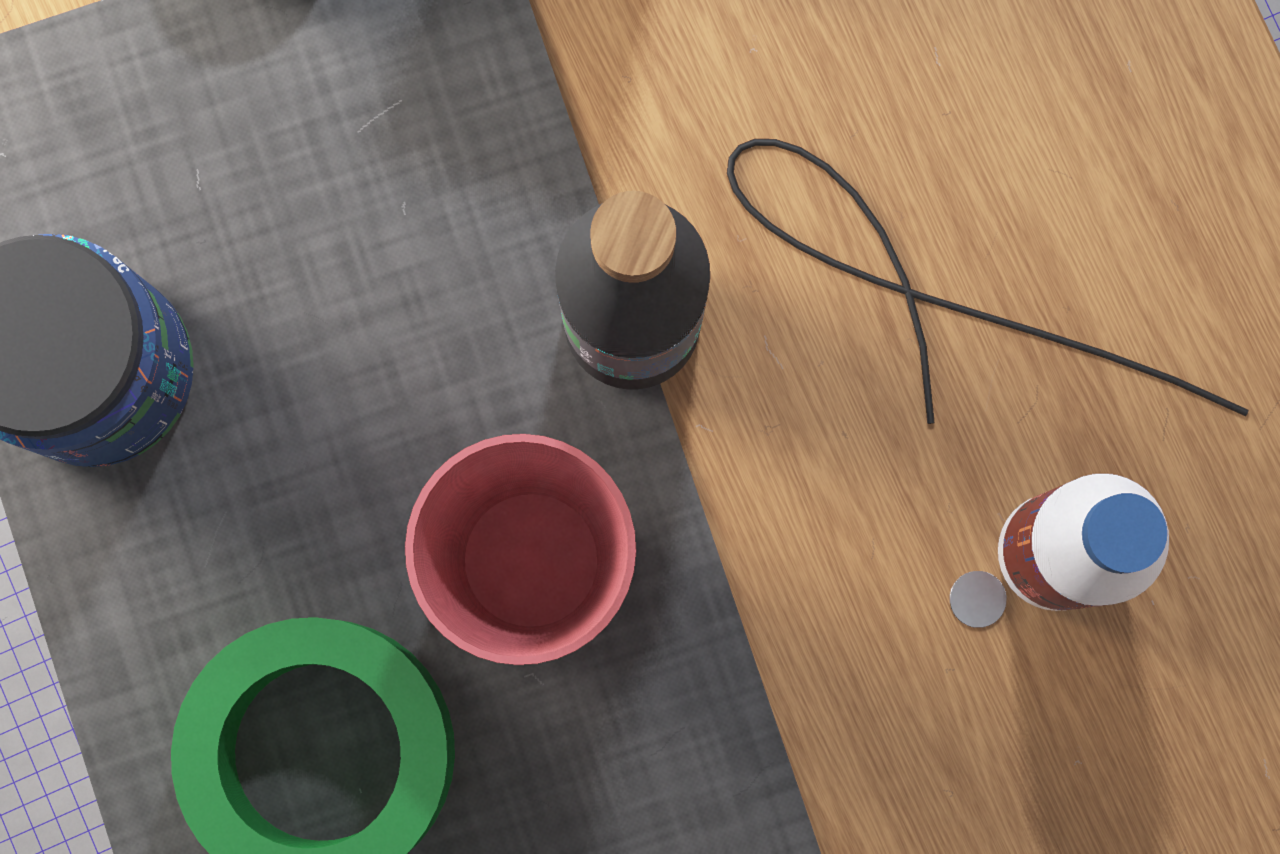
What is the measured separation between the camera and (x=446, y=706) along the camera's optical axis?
3.620ft

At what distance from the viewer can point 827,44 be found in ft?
3.734

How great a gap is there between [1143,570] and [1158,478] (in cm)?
14.3

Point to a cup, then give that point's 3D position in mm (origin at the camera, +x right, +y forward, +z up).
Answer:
(520, 549), at (-52, 1110, -53)

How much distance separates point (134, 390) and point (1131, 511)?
1.293ft

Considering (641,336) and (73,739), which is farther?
(73,739)

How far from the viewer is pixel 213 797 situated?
1056 mm

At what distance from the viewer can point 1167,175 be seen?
3.718 feet

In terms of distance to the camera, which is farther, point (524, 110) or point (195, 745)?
point (524, 110)

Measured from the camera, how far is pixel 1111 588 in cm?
99.1

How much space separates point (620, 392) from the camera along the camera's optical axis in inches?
44.11

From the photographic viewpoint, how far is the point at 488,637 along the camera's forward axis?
1.038 m

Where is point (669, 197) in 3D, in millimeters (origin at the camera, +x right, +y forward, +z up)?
(13, 1131, 102)

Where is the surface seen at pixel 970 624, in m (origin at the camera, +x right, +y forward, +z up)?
(0.144, 1.112, -0.086)

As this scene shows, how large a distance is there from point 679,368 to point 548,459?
103 mm

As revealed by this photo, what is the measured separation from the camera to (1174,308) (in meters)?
1.128

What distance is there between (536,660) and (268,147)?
281mm

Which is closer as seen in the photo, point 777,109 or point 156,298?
point 156,298
